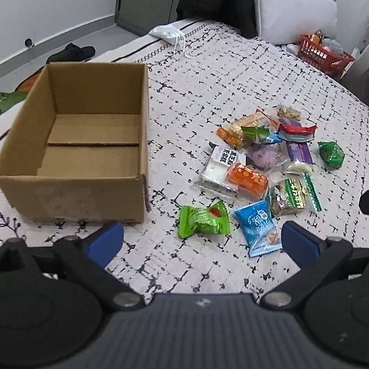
From the image, the width of the blue packet at x=258, y=225 is estimated at 0.041 m.
Between the blue packet at x=258, y=225 and the open cardboard box at x=80, y=142, the one that lies farther from the camera is the open cardboard box.
Between the white packet at x=223, y=163 and the patterned bedspread at x=240, y=76, the greater distance from the camera belongs to the patterned bedspread.
Relative to the camera, the green candy wrapper at x=203, y=218 sits at a depth of 0.290 m.
